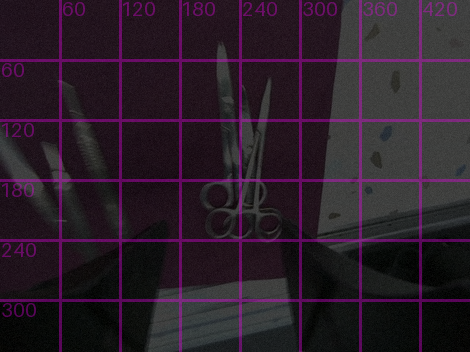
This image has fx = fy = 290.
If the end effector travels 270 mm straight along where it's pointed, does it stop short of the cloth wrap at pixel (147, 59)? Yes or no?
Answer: No
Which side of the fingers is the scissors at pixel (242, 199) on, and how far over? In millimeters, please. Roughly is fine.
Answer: 11 mm to the right.
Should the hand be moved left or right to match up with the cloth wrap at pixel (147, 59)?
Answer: Left for the cloth wrap at pixel (147, 59).
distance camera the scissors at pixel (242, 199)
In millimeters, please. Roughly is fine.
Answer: Close to 258 mm.
